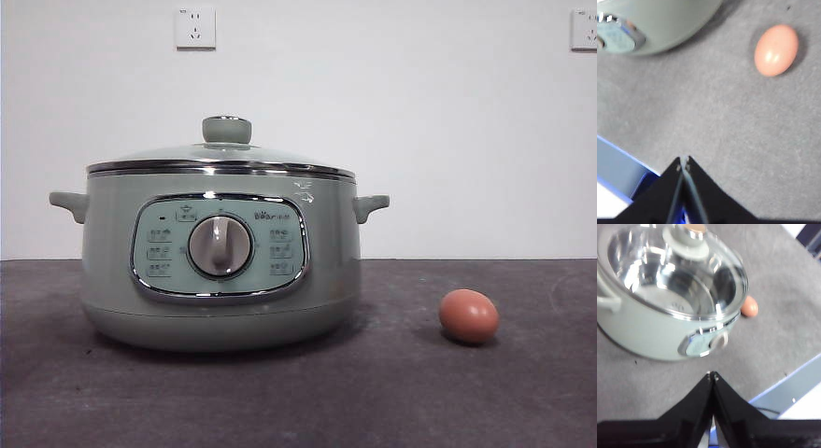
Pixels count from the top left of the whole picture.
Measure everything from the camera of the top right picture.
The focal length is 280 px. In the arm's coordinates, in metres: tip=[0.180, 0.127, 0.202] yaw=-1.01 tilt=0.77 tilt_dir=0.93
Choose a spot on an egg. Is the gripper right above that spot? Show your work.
Egg: at (777, 50)
Going straight down, the gripper lands at: (740, 190)
Error right in the picture ≈ 0.052 m
Error up in the picture ≈ 0.142 m
Picture right, in the arm's axes = (cos(yaw), sin(yaw)) = (cos(-1.01), sin(-1.01)) = (0.532, -0.847)
Picture up, in the arm's axes = (-sin(yaw), cos(yaw)) = (0.847, 0.532)
Move = error right × picture right + error up × picture up = 0.052 × (0.532, -0.847) + 0.142 × (0.847, 0.532) = (0.148, 0.032) m
Target = tip + move = (0.180, 0.127) + (0.148, 0.032) = (0.328, 0.159) m
Distance to move = √(0.148² + 0.032²) = 0.151 m
Lined up (within 0.02 m)? 0.151 ≥ 0.02, so no
